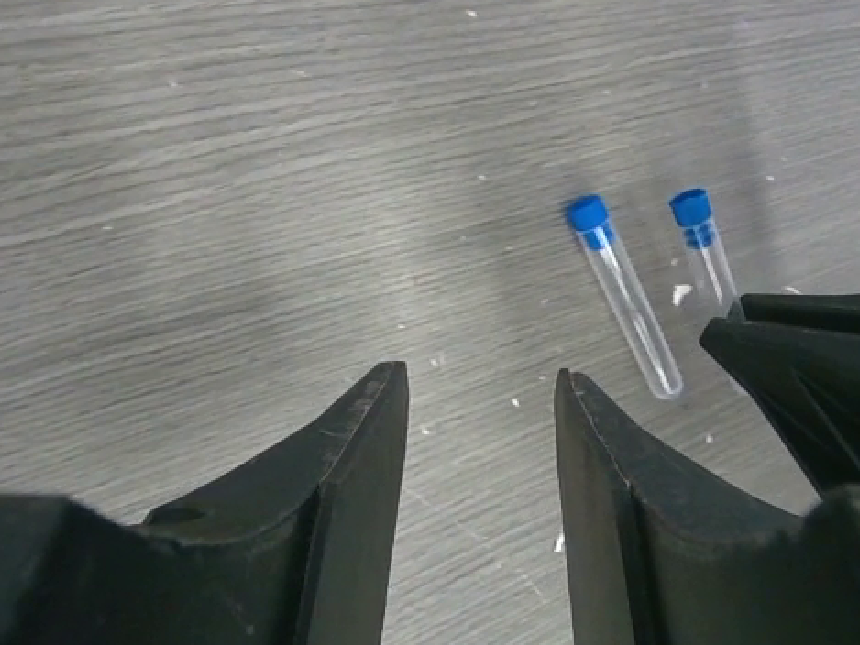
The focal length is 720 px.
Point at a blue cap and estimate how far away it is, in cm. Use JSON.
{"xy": [587, 213], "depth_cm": 24.7}
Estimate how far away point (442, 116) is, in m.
0.232
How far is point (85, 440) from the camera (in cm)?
19.0
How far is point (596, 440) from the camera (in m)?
0.100
